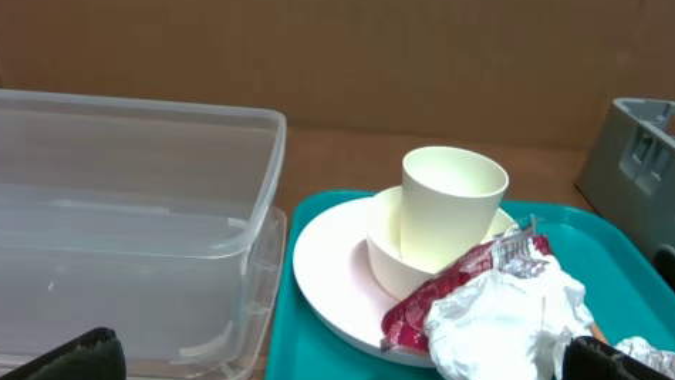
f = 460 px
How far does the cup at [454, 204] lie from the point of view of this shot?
about 0.301 metres
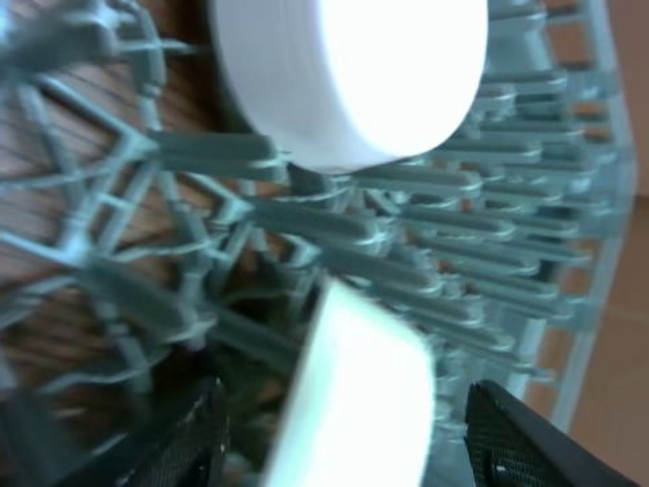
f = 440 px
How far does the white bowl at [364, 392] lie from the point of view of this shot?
about 0.133 metres
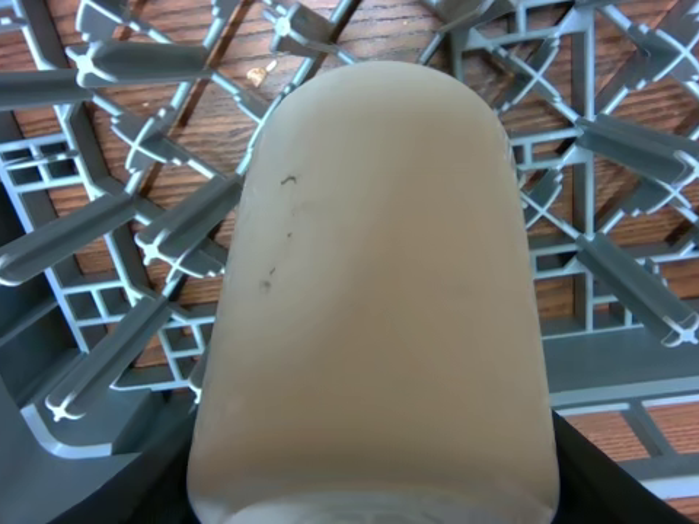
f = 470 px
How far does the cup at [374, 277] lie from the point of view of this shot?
about 0.074 metres
